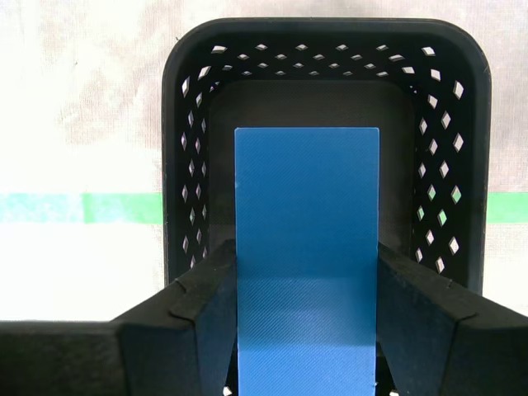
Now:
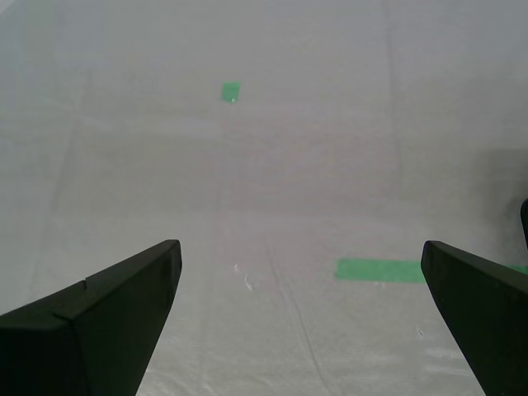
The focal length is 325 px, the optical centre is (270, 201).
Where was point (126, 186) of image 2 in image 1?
out of view
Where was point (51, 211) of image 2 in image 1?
out of view
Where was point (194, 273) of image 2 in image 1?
out of view
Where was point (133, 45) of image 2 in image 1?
out of view
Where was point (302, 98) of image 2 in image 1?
out of view
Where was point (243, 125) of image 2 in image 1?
out of view
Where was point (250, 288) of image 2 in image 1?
out of view
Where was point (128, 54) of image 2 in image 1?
out of view
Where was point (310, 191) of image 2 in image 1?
out of view
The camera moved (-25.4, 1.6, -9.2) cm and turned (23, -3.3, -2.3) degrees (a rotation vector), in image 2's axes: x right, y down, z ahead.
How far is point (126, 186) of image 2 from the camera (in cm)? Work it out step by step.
In image 1: out of view, so can't triangulate
Estimated depth ≈ 32.2 cm
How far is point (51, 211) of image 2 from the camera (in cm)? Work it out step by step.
In image 1: out of view, so can't triangulate
Estimated depth ≈ 31.9 cm
